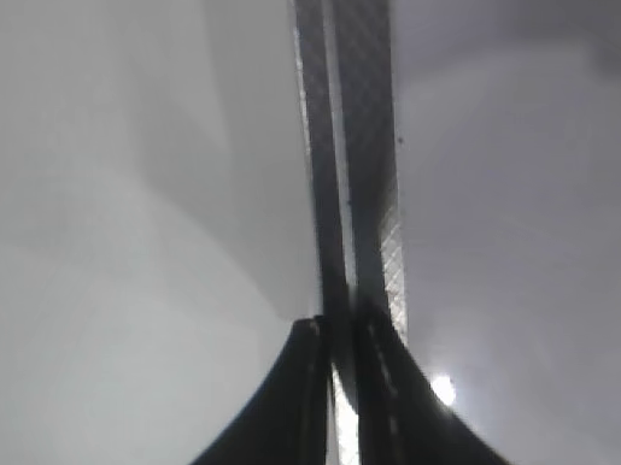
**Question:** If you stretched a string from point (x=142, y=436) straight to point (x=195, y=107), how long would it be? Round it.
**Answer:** 3 inches.

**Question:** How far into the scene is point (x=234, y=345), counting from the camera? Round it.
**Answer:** 6 inches.

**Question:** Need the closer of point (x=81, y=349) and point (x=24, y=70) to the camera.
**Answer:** Point (x=24, y=70).

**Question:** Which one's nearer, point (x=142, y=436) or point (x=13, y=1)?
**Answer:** Point (x=13, y=1).

